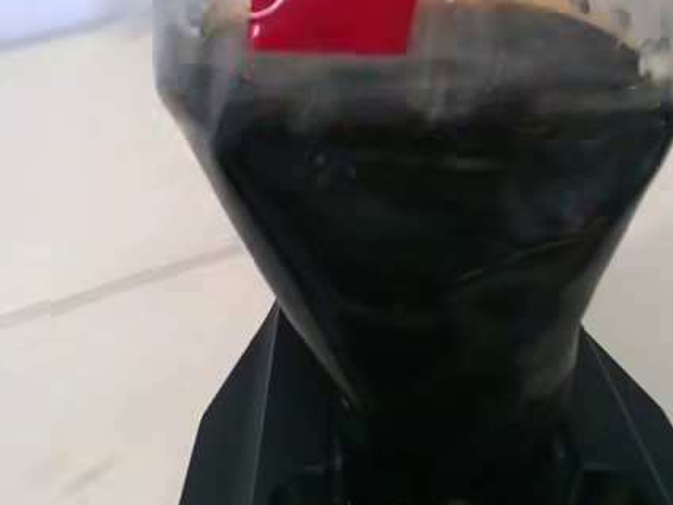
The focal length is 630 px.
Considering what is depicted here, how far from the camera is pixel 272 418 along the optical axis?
0.066 metres

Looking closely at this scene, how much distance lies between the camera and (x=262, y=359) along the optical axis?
0.072 m

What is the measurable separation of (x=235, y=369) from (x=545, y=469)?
3.5cm

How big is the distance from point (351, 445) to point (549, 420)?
0.021 meters

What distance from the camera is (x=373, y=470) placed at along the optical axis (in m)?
0.066

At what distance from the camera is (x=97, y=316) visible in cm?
21.2

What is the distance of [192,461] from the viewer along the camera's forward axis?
64 mm

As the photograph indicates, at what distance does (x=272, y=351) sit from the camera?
0.073 metres

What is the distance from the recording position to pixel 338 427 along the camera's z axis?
66 mm

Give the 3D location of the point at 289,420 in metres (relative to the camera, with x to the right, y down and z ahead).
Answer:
(-0.005, 0.017, 0.066)

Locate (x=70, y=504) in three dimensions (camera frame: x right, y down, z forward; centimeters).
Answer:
(-6.4, 6.0, 15.4)

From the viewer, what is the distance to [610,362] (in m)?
0.072

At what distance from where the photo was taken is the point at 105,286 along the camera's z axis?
0.224m

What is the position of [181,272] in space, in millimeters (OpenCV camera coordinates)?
(-54, 7, 223)
